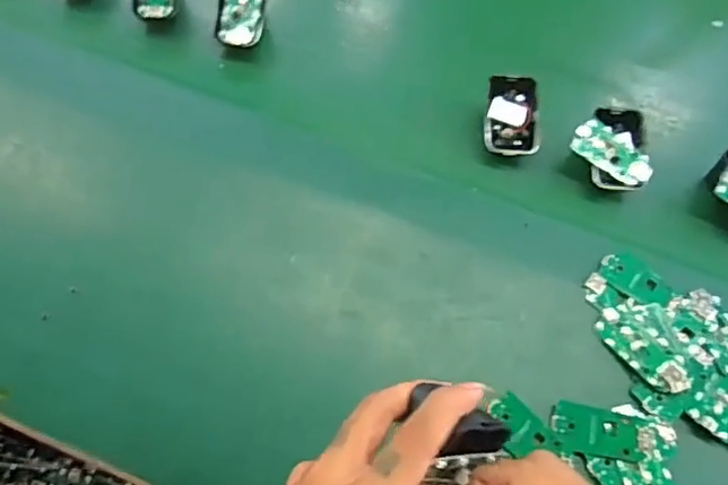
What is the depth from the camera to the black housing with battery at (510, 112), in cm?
53.9
